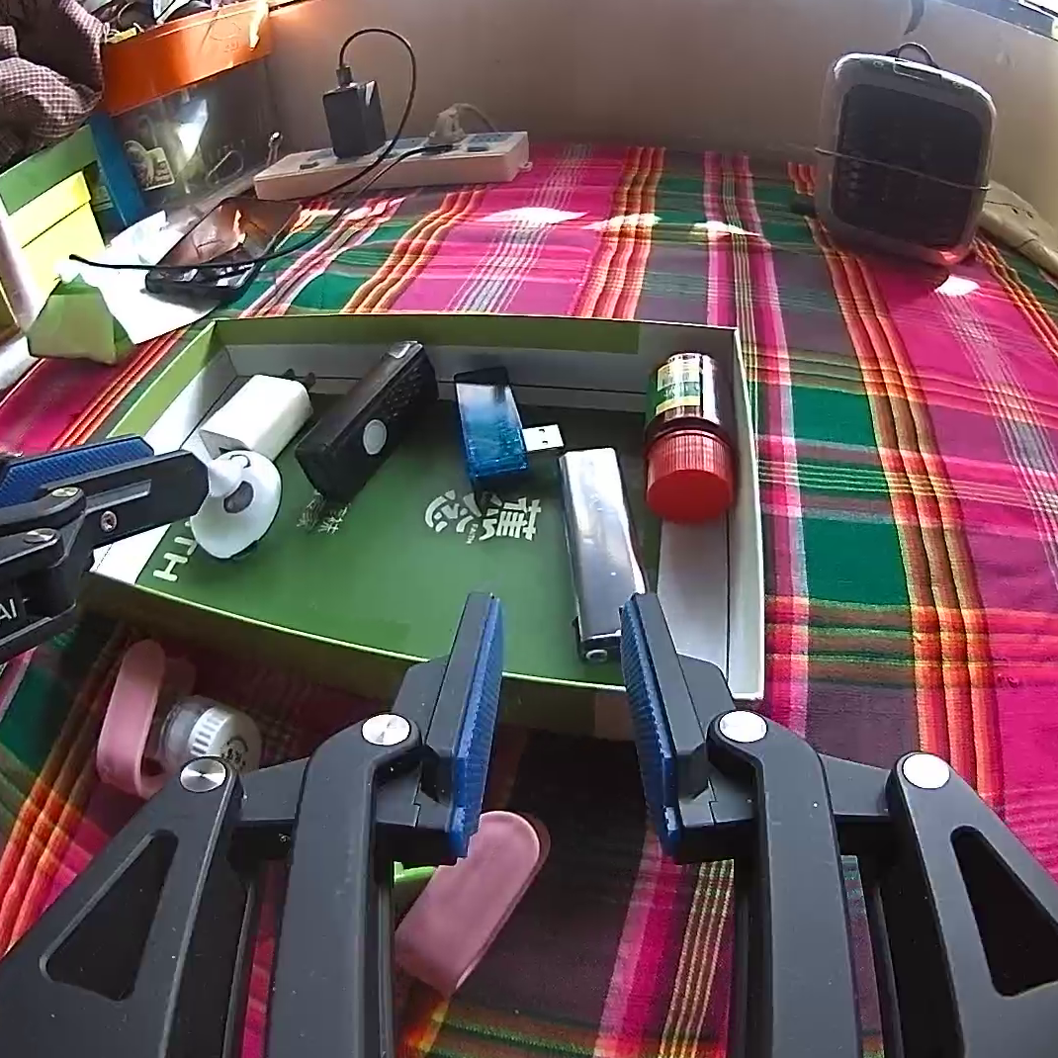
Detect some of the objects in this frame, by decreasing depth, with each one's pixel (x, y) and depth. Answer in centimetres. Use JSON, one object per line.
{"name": "black power adapter", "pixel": [355, 121], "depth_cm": 45.8}
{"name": "white power strip", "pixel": [488, 157], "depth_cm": 44.4}
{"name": "gray portable heater", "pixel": [904, 154], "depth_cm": 30.0}
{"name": "blue USB flash drive", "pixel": [494, 448], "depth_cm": 21.0}
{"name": "black power adapter", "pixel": [339, 453], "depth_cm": 20.5}
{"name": "green cardboard box", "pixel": [362, 591], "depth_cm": 18.8}
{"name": "silver metal lighter", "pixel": [606, 572], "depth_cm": 17.6}
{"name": "pink plastic object", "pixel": [144, 671], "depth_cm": 14.3}
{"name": "pink plastic object", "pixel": [466, 904], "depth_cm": 10.4}

